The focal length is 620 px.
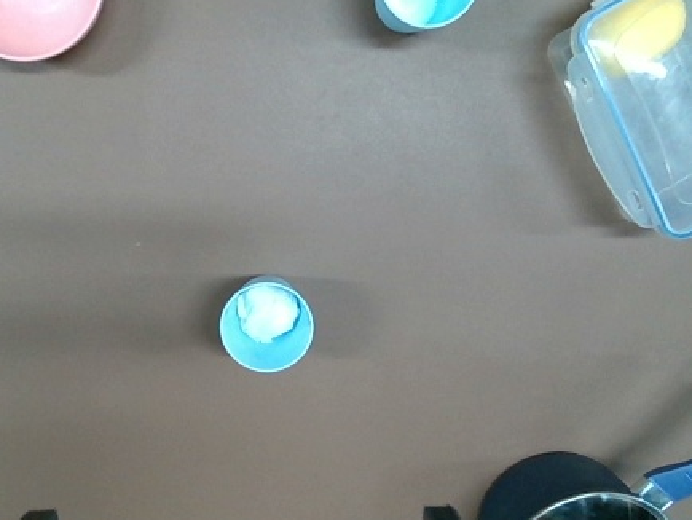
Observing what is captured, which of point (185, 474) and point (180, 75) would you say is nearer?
point (180, 75)

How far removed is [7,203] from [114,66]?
159 millimetres

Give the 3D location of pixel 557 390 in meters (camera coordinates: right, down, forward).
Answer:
(0.207, 0.129, 0.627)

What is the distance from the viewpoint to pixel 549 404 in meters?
0.629

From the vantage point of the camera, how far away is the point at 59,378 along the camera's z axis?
1.876 ft

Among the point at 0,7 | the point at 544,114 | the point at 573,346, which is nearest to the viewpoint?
the point at 0,7

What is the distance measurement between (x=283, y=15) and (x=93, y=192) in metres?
0.229

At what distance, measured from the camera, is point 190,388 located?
58.8cm

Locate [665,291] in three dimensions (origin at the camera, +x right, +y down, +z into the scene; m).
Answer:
(0.304, 0.031, 0.618)

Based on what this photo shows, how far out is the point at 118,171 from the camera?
54.4 cm

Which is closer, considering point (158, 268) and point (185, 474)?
point (158, 268)

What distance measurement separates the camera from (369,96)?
55.6 centimetres

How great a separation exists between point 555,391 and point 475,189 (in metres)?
0.219

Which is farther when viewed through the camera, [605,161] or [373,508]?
[373,508]

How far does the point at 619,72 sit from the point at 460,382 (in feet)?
0.996

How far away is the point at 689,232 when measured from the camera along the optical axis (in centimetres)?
53.2

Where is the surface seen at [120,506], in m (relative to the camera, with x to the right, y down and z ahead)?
(-0.232, 0.254, 0.602)

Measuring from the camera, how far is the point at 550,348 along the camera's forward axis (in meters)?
0.618

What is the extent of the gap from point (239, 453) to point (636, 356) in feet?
1.324

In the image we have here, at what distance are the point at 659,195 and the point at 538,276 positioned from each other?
0.122m

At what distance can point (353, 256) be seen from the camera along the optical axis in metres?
0.581

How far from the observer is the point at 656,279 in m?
0.615

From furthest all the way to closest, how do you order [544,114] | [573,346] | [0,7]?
[573,346], [544,114], [0,7]
